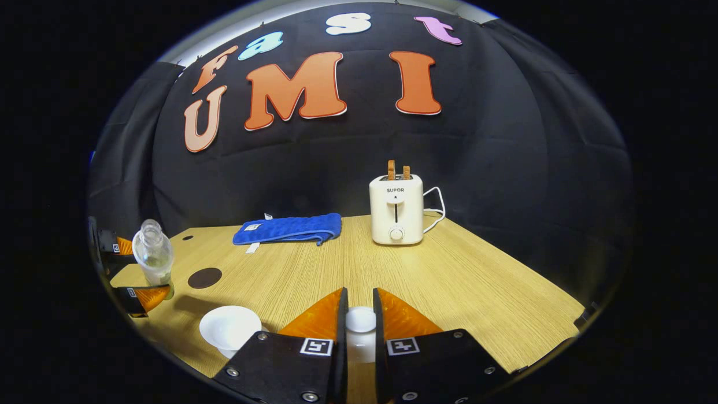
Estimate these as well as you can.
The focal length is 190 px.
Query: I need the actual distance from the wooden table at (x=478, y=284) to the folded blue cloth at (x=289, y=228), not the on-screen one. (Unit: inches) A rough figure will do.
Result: roughly 20 inches
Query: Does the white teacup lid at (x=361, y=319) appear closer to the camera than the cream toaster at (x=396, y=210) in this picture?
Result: yes
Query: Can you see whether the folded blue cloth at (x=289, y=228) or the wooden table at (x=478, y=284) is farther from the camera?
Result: the folded blue cloth
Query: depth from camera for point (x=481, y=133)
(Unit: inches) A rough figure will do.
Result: roughly 21 inches
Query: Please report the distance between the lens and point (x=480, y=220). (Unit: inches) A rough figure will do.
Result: roughly 23 inches
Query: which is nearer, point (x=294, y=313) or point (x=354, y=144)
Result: point (x=294, y=313)
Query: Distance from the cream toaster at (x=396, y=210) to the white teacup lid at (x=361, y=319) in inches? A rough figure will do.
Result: roughly 13 inches
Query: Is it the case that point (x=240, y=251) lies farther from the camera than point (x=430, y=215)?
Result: no
